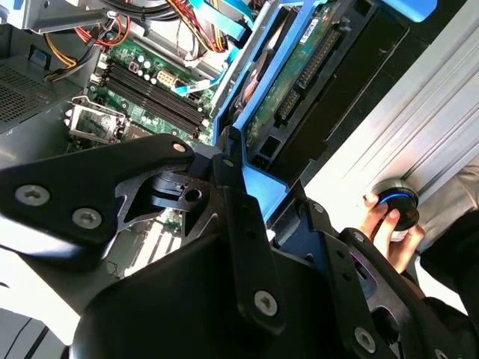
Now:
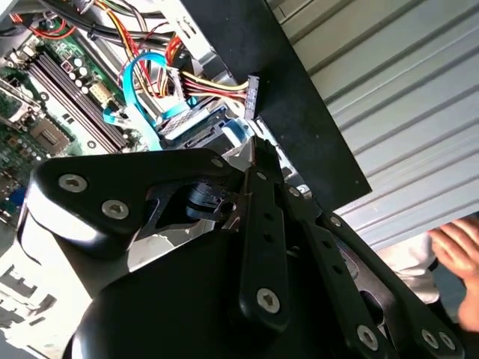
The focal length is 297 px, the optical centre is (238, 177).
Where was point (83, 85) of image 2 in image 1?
[151, 77]
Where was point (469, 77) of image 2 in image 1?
out of view
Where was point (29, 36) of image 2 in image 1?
[99, 54]
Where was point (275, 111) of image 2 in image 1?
out of view
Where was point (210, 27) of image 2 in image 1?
out of view
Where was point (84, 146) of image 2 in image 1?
hidden
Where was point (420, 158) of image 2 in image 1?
out of view
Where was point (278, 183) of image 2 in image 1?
moved
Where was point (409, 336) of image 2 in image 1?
on the gripper
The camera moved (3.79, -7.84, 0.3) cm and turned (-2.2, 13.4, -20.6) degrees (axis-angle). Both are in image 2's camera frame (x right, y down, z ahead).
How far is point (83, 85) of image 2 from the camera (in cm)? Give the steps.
Same point in image 1: (151, 77)
Lens distortion: small
Corrected for the turn = (151, 77) rotated by (2.2, -13.4, 20.6) degrees = (117, 15)
Disparity in y = 15 - 85 = -70 px
Pixels from centre = 15 - 177 = -162 px
Depth = (focal length × move down - pixels from centre × move ahead) / disparity = (297 × (-7.84) - (-162) × 0.3) / (-70) = (-2328.48 - (-48.6)) / (-70) = -2279.88 / (-70) = 32.6 cm
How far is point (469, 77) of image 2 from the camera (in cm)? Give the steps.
Same point in image 1: out of view, so can't triangulate
Depth ≈ 31.9 cm
